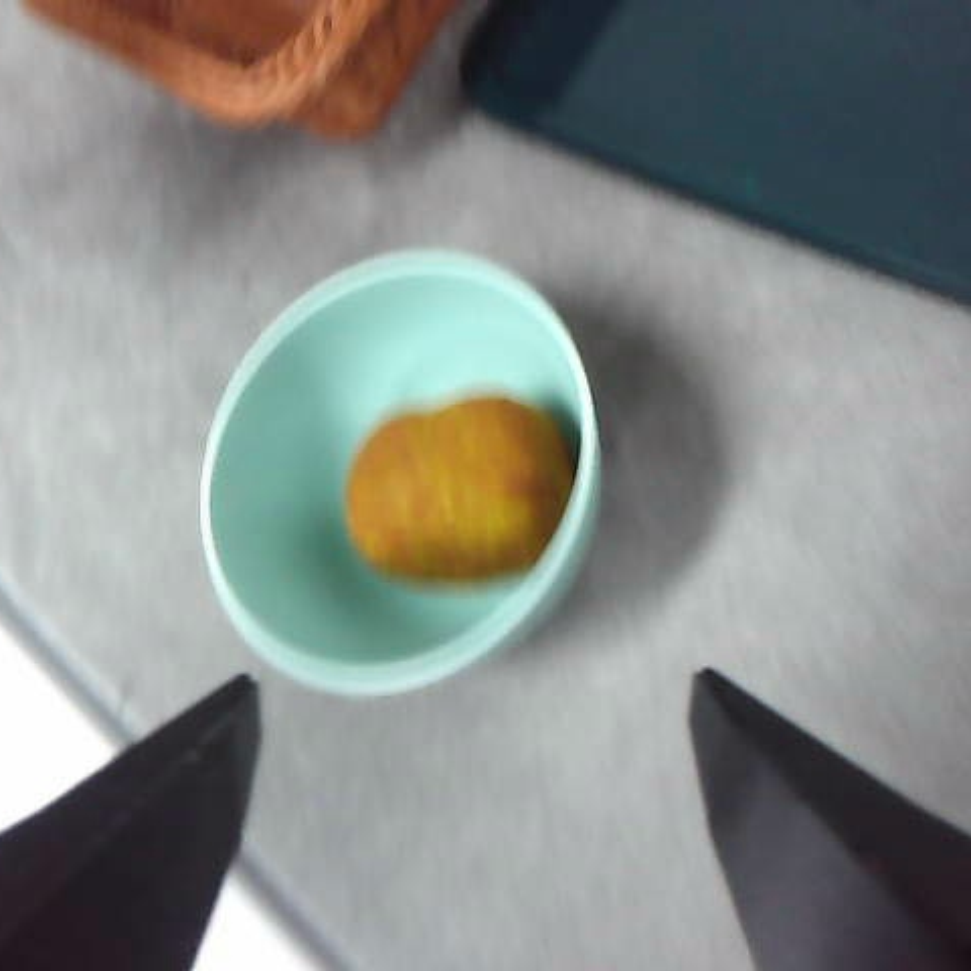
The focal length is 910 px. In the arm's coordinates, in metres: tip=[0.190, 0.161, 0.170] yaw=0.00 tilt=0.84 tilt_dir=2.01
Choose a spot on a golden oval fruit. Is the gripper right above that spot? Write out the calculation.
Golden oval fruit: at (460, 488)
Where the gripper would land: (699, 770)
Offset right in the picture ≈ -0.047 m
Offset up in the picture ≈ 0.069 m
Picture right, in the arm's axes = (cos(yaw), sin(yaw)) = (cos(0.00), sin(0.00)) = (1.000, 0.000)
Picture up, in the arm's axes = (-sin(yaw), cos(yaw)) = (0.000, 1.000)
Move = offset right × picture right + offset up × picture up = -0.047 × (1.000, 0.000) + 0.069 × (0.000, 1.000) = (-0.047, 0.069) m
Goal = tip + move = (0.190, 0.161) + (-0.047, 0.069) = (0.143, 0.230) m
Length of the move = √((-0.047)² + 0.069²) = 0.083 m
Lined up (within 0.02 m)? 0.083 ≥ 0.02, so no
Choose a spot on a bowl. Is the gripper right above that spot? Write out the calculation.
Bowl: at (263, 526)
Where the gripper would land: (699, 770)
Offset right in the picture ≈ -0.119 m
Offset up in the picture ≈ 0.070 m
Picture right, in the arm's axes = (cos(yaw), sin(yaw)) = (cos(0.00), sin(0.00)) = (1.000, 0.000)
Picture up, in the arm's axes = (-sin(yaw), cos(yaw)) = (0.000, 1.000)
Move = offset right × picture right + offset up × picture up = -0.119 × (1.000, 0.000) + 0.070 × (0.000, 1.000) = (-0.119, 0.070) m
Goal = tip + move = (0.190, 0.161) + (-0.119, 0.070) = (0.071, 0.231) m
Length of the move = √((-0.119)² + 0.070²) = 0.138 m
Lined up (within 0.02 m)? 0.138 ≥ 0.02, so no
